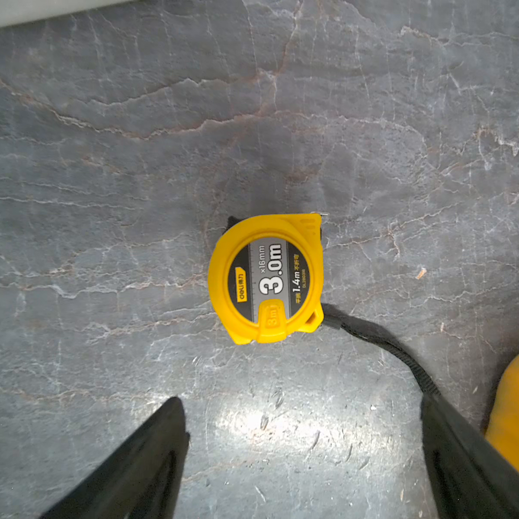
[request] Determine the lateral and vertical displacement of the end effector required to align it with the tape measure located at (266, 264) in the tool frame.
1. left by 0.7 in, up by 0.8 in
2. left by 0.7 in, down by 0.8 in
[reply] 1
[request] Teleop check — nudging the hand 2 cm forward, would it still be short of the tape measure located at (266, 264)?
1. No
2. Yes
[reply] 2
